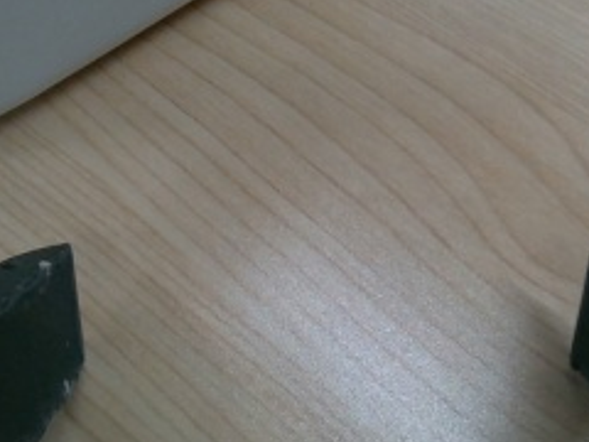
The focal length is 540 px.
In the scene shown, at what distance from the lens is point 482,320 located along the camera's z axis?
0.104 metres

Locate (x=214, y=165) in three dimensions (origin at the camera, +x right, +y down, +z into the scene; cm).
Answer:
(-1.8, -1.2, 11.9)

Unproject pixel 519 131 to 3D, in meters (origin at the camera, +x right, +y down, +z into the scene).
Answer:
(0.052, -0.021, 0.126)

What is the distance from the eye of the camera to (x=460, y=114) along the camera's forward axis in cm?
12.8

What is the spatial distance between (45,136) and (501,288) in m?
0.105

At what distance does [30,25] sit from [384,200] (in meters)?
0.082

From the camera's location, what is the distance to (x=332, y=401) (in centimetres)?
9.6

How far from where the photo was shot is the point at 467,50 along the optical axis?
13.8 centimetres

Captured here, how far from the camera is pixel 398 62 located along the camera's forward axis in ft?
0.444

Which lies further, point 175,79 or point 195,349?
point 175,79

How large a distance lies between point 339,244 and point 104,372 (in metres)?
0.052

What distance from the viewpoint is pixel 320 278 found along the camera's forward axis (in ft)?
0.351

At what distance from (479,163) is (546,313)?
0.036 m

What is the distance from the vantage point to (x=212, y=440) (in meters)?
0.092

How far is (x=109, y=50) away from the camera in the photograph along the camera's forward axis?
0.423ft

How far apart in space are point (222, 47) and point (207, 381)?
3.29 inches

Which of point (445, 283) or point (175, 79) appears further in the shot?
point (175, 79)

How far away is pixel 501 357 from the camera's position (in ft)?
0.329

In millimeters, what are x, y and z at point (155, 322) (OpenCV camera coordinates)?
(-27, 20, 102)
